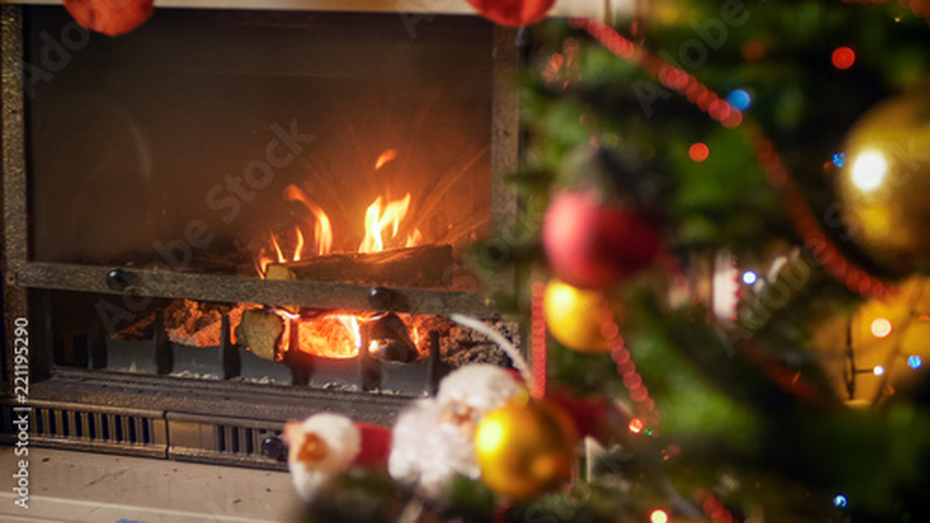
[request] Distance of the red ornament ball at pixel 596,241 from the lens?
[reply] 71.0 centimeters
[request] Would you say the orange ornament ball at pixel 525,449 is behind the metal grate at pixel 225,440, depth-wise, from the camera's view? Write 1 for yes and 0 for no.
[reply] 0
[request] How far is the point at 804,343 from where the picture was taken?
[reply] 80.2 centimeters
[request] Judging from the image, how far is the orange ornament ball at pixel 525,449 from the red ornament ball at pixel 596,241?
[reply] 14.9 centimeters
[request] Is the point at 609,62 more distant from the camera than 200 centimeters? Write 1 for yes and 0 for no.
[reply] 0
